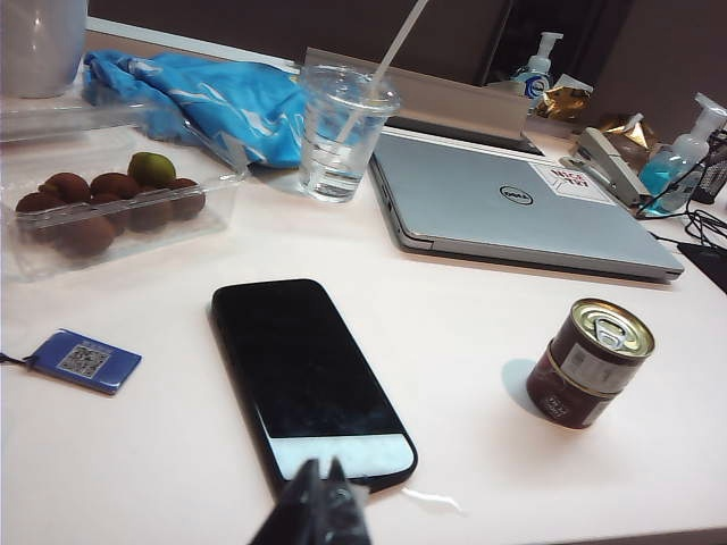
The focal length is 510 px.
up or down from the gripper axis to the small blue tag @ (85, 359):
Down.
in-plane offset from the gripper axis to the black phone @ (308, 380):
Left by 32 millimetres, down by 129 millimetres.
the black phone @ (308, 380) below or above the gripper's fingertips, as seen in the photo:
Above.
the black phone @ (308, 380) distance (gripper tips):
221 millimetres.
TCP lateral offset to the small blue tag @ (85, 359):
Left by 153 millimetres.
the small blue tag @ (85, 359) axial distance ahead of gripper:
164 millimetres.
